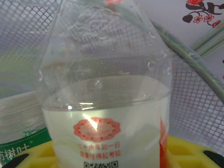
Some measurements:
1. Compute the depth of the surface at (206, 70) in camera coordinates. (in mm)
Around 358 millimeters.
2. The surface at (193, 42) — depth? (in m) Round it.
0.37 meters or so.
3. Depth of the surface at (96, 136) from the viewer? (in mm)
52 millimeters.
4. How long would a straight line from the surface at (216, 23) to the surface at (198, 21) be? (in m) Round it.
About 0.04 meters, straight-line.
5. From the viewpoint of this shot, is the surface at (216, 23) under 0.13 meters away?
No.
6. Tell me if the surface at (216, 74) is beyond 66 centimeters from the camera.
No.
